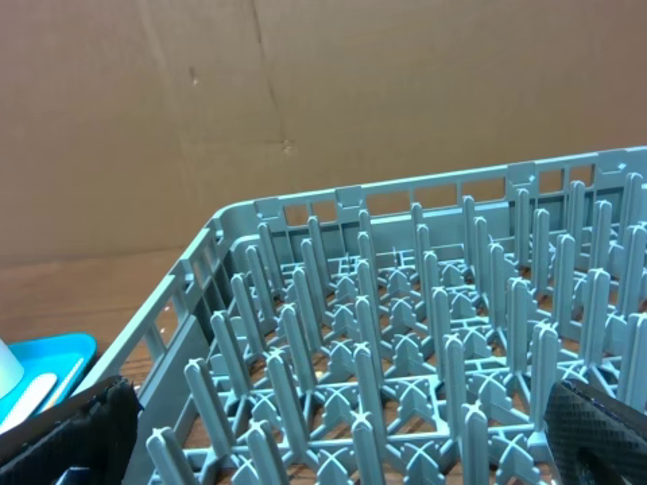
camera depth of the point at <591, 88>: 513 millimeters
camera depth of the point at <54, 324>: 548 millimeters
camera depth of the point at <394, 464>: 269 millimeters
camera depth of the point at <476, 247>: 445 millimeters
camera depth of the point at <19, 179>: 680 millimeters
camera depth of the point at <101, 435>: 84 millimeters
